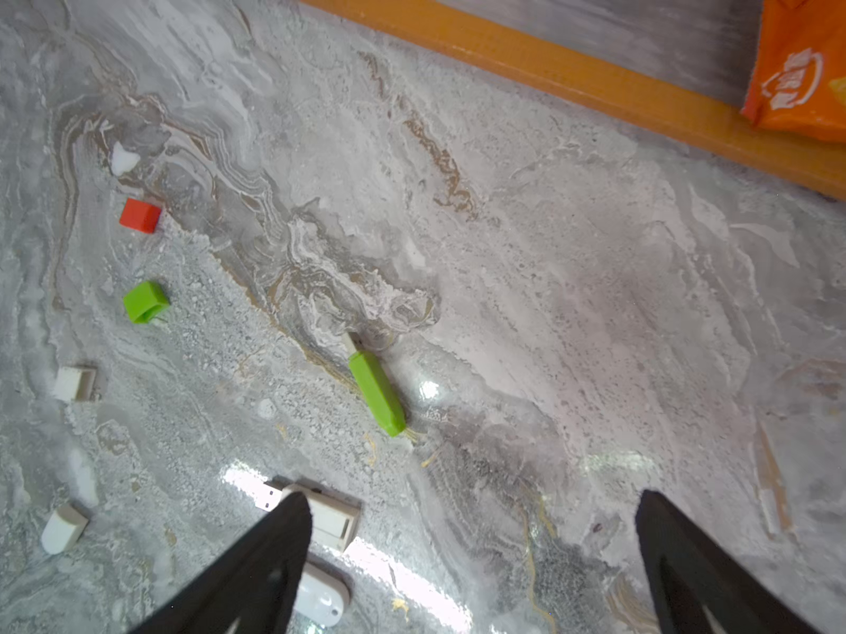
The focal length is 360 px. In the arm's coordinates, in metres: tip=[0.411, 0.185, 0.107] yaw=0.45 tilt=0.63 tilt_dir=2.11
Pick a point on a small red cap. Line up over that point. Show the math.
Small red cap: pixel (139, 216)
Spot straight below the gripper: (483, 445)
Offset right in the image ≈ -0.204 m
Offset up in the image ≈ 0.118 m
Image right, in the arm's axes = (cos(yaw), sin(yaw)) = (cos(0.45), sin(0.45)) = (0.900, 0.435)
Image up, in the arm's axes = (-sin(yaw), cos(yaw)) = (-0.435, 0.900)
Move = offset right × image right + offset up × image up = -0.204 × (0.900, 0.435) + 0.118 × (-0.435, 0.900) = (-0.235, 0.017) m
New position = tip + move = (0.411, 0.185) + (-0.235, 0.017) = (0.176, 0.202) m
Distance to move = √((-0.235)² + 0.017²) = 0.236 m
Lined up before moving (within 0.02 m)? 0.236 ≥ 0.02, so no
